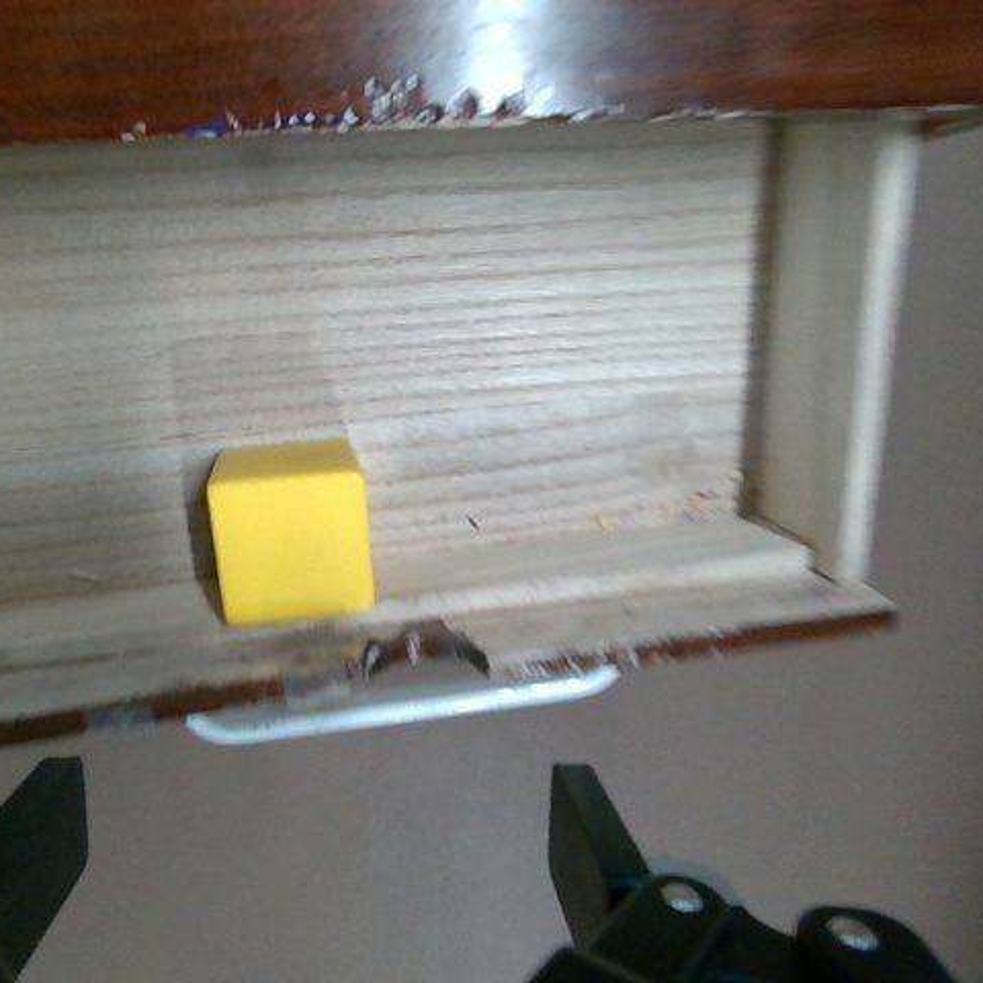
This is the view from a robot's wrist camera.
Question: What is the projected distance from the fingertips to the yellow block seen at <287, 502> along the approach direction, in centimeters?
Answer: Approximately 9.3 centimeters

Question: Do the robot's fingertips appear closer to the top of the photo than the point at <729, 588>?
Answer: No

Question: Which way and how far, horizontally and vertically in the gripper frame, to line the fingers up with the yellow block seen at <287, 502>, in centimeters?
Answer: 1.7 centimeters left, then 4.7 centimeters up

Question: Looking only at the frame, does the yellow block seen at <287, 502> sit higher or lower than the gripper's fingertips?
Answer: Higher

